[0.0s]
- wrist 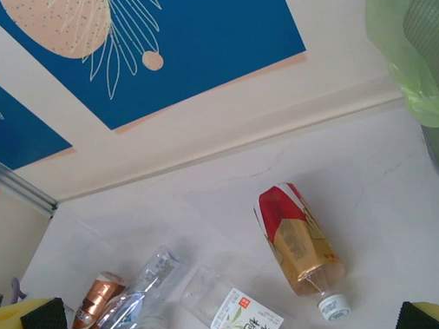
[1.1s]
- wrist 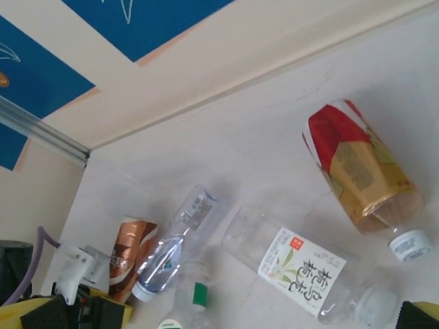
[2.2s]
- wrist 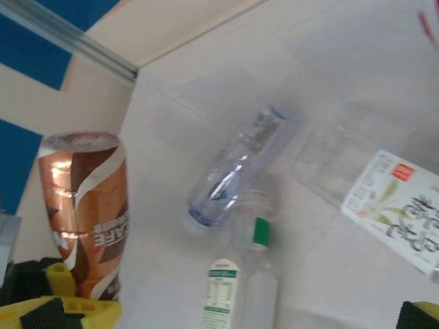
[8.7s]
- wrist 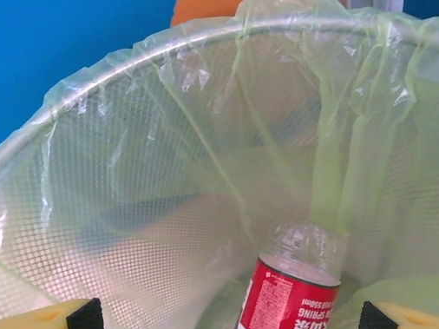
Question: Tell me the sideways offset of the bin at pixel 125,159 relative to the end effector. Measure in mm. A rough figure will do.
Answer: 63 mm to the left.

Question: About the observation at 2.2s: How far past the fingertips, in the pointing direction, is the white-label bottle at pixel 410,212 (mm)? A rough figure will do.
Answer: The white-label bottle at pixel 410,212 is 134 mm ahead.

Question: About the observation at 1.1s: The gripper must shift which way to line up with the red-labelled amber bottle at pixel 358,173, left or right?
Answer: Looks like right.

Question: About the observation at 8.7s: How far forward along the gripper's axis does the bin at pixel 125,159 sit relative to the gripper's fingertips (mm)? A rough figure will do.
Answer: Roughly 123 mm.

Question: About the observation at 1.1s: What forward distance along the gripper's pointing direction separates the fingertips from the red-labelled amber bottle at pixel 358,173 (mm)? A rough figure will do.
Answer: Roughly 228 mm.

